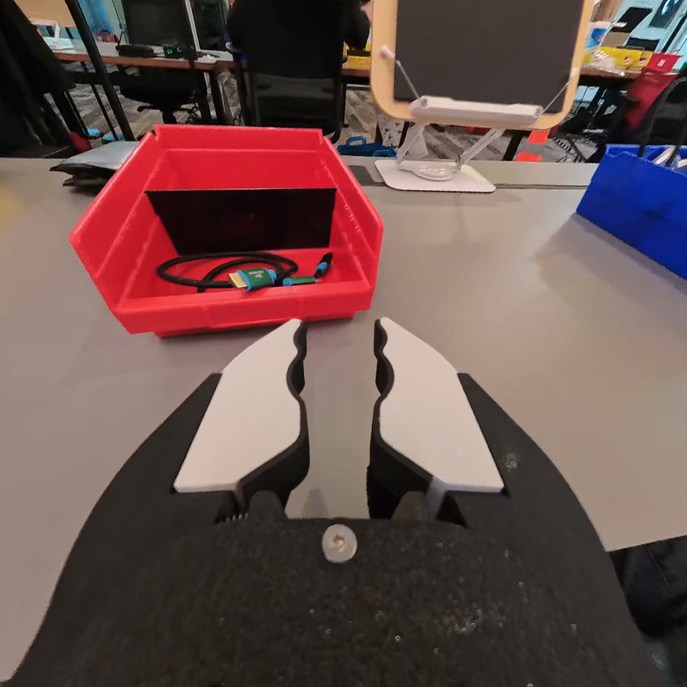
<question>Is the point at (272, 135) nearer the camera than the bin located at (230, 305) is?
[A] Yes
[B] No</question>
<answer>B</answer>
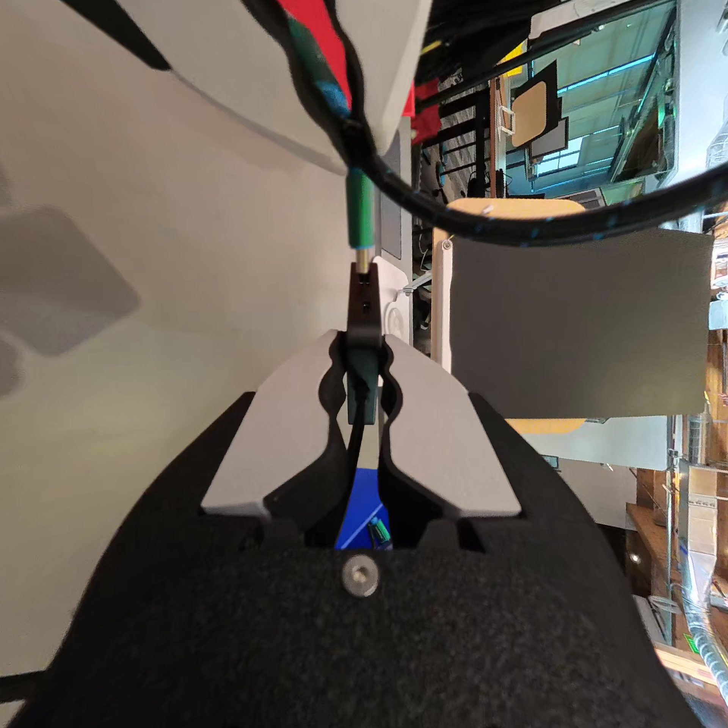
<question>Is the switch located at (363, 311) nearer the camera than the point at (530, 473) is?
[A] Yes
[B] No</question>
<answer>B</answer>
